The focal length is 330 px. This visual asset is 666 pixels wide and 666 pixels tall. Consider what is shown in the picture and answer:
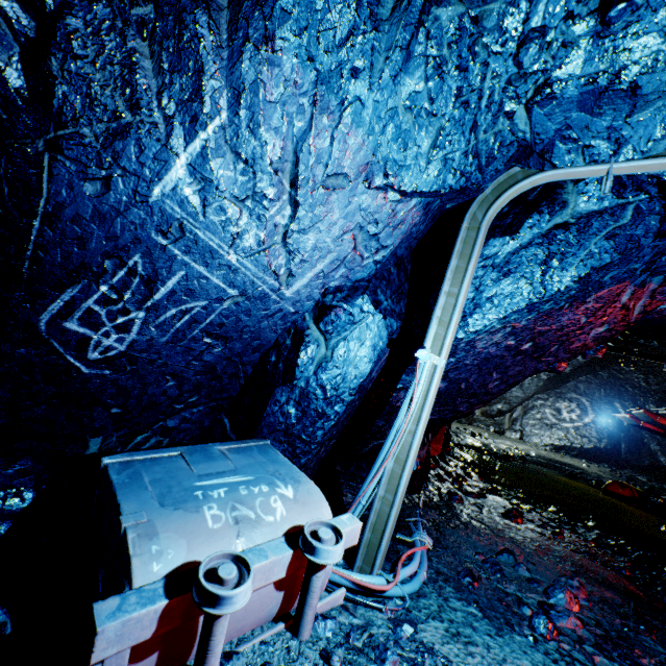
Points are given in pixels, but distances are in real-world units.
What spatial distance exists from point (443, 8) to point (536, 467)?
13.5 m

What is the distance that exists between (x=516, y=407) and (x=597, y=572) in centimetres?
1469

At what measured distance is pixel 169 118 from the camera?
178 cm

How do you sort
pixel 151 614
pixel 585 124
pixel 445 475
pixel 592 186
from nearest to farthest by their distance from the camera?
pixel 151 614 → pixel 585 124 → pixel 592 186 → pixel 445 475

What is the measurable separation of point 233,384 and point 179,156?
79.1 inches

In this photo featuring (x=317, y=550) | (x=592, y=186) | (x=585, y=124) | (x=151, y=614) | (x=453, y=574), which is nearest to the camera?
(x=151, y=614)

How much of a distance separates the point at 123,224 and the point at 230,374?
158 cm

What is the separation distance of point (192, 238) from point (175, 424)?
6.41ft

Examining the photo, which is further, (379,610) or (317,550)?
(379,610)

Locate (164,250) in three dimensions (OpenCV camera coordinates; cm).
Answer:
(-111, -54, 219)

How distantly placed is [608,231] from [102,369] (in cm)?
411

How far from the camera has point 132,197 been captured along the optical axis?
193 centimetres

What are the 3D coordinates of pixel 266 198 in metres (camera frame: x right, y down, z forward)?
(-0.45, -0.92, 2.27)

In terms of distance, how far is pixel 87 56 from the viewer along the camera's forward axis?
1.54 meters

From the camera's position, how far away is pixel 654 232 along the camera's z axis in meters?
2.62

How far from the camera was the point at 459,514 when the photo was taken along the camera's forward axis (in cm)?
491

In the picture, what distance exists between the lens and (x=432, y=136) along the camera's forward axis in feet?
7.81

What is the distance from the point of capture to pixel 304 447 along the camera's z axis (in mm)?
3229

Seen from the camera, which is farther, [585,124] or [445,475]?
[445,475]

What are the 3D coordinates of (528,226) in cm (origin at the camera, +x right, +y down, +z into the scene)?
(167, -91, 284)

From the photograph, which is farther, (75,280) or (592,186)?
(592,186)

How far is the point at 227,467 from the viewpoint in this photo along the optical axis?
2.57m

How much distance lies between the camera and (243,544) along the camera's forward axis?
1978 millimetres
